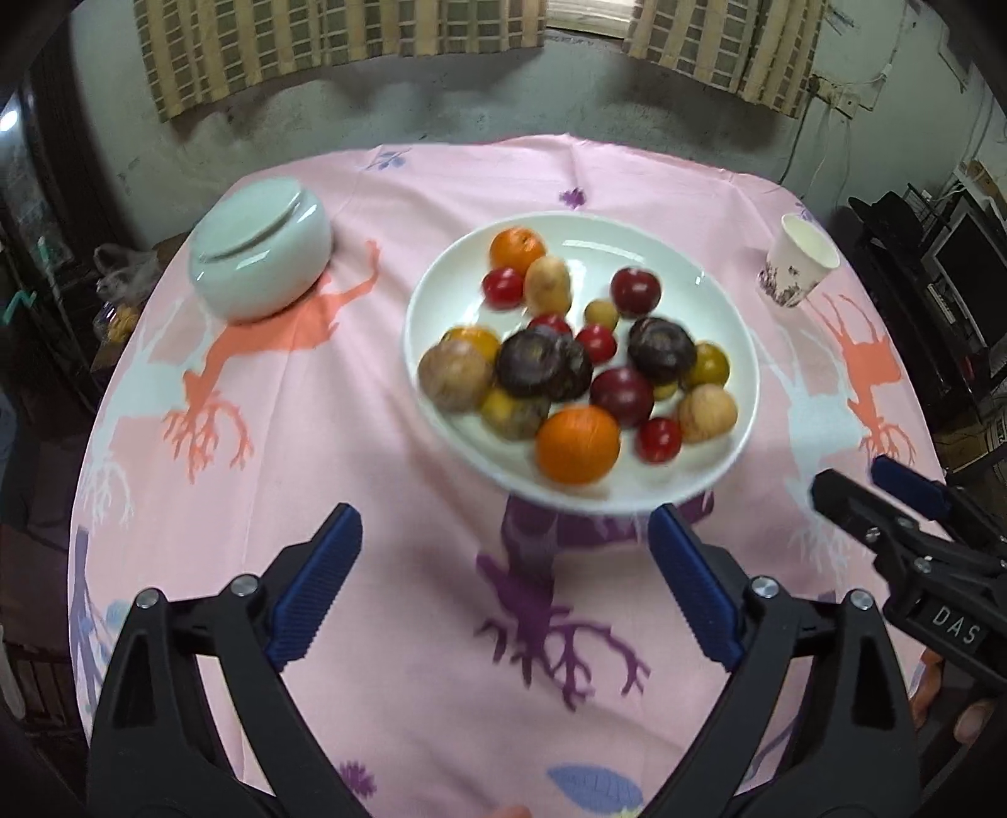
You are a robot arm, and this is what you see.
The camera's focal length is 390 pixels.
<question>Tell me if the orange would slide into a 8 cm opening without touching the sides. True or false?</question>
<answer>true</answer>
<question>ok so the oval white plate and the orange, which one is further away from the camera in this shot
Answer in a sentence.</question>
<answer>Of the oval white plate and the orange, the one farther from the camera is the oval white plate.</answer>
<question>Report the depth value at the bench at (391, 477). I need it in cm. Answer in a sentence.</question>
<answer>Along the camera's viewing axis, the bench is 22.4 cm out.</answer>
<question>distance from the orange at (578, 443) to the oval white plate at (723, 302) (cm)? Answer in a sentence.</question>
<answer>The vector from the orange to the oval white plate has a length of 19.3 cm.</answer>
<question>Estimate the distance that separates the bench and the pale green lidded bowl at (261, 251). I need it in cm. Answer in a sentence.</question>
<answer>A straight line from the bench to the pale green lidded bowl would be 20.0 cm long.</answer>
